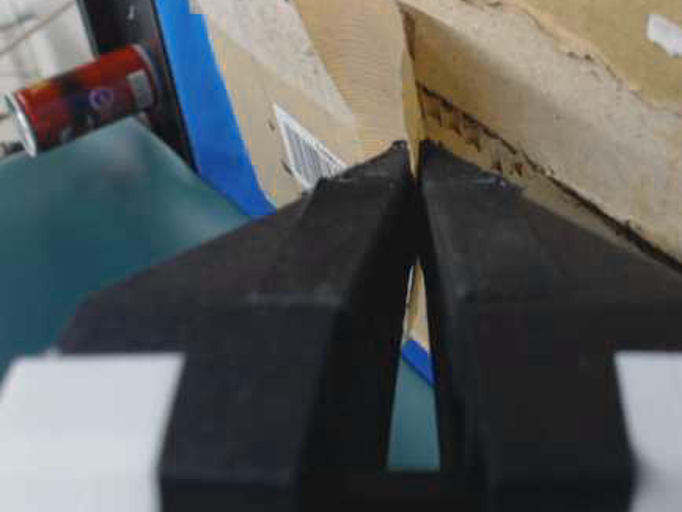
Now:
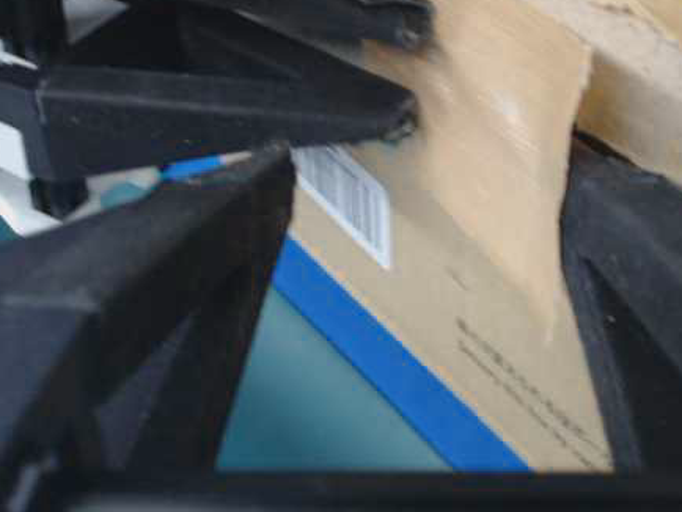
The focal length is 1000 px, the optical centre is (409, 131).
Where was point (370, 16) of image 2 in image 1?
moved
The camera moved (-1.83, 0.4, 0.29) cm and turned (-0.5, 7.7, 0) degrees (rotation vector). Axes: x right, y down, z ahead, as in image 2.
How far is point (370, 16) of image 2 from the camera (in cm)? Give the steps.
Same point in image 1: it moved, so can't triangulate
Estimated depth ≈ 13.9 cm
